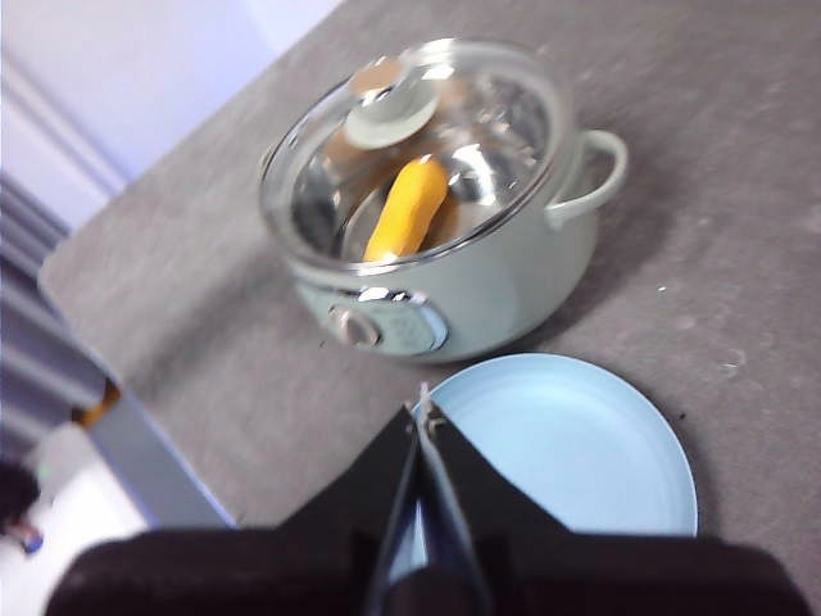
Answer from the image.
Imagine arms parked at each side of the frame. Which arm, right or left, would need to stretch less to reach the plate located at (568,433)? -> right
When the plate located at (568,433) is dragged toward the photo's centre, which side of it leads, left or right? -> left
